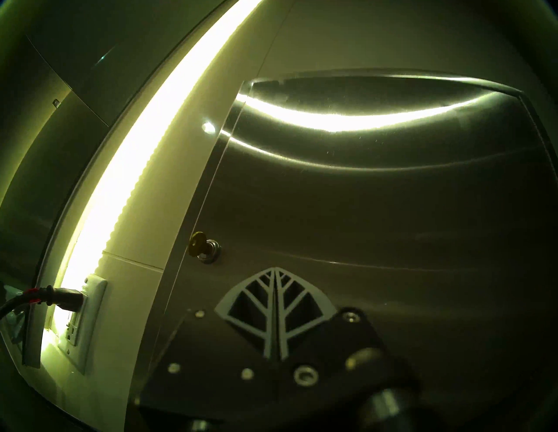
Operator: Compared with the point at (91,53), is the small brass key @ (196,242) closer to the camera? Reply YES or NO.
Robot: YES
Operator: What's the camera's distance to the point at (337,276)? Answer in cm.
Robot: Roughly 14.6cm.
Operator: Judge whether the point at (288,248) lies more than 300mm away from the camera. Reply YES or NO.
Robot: NO
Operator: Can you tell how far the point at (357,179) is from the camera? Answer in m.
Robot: The point at (357,179) sits about 0.192m away.
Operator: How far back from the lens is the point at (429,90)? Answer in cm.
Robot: 21.8cm from the camera.
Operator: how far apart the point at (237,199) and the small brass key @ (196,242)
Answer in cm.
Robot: approx 6.4cm
